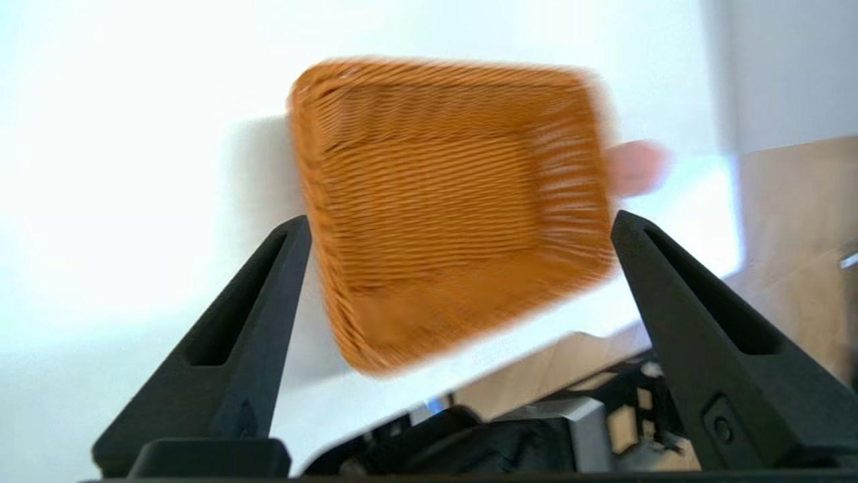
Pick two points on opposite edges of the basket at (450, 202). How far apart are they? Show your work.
Real span ≈ 20.0 cm
Opposite edges: (434, 64), (478, 333)
Apparent span = √((478 − 434)² + (333 − 64)²) = 273 px
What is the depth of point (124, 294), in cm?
27.4
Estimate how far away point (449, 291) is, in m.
0.38
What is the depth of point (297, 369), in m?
0.33
